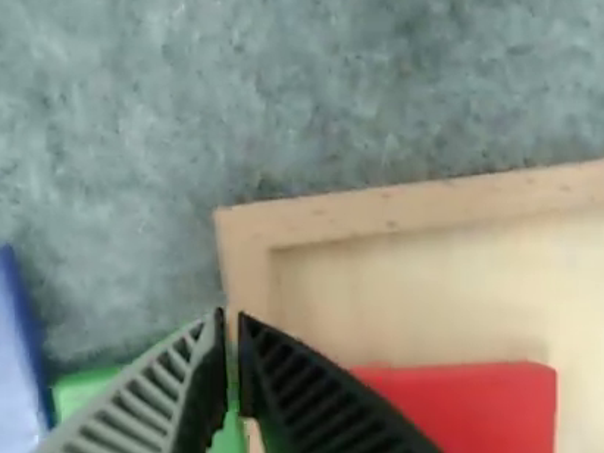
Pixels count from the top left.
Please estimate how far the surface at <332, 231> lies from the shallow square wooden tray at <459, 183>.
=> ~2.8 cm.
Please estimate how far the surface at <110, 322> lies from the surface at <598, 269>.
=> ~10.9 cm.
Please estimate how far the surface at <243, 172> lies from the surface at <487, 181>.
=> ~5.1 cm.
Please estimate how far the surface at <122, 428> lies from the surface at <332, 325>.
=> ~5.9 cm.
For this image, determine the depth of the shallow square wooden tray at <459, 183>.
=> ~13.8 cm.
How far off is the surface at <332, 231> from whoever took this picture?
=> ~13.5 cm.
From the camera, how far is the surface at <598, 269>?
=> ~15.1 cm.
